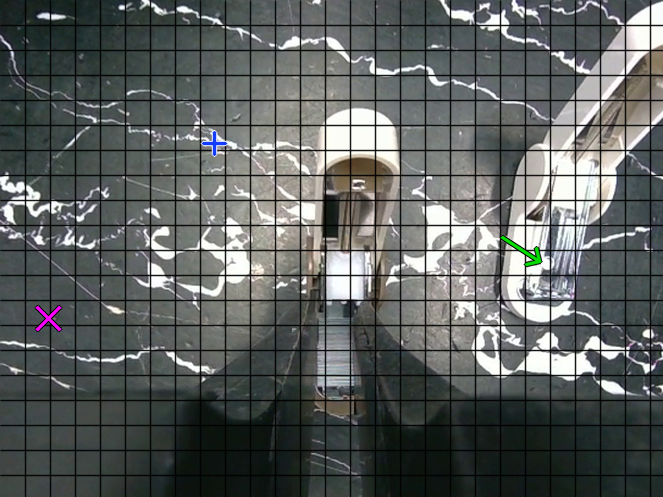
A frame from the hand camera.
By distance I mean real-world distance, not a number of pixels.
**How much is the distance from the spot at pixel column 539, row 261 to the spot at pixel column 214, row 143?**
13.2 cm

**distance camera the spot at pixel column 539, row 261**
17.9 cm

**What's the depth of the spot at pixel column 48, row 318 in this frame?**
18.0 cm

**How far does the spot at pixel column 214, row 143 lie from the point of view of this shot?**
18.6 cm

